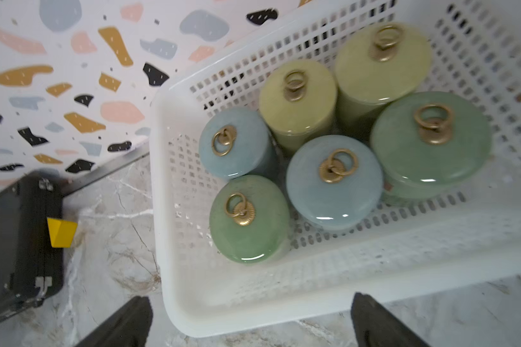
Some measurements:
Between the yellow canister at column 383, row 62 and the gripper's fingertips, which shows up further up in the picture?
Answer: The yellow canister at column 383, row 62
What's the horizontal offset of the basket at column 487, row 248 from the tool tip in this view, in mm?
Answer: Right: 152 millimeters
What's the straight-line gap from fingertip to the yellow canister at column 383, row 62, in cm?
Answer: About 21.3 centimeters
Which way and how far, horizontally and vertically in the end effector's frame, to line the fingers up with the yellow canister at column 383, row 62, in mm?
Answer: Right: 114 millimeters, then up: 93 millimeters
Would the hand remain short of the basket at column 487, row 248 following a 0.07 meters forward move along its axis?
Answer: No
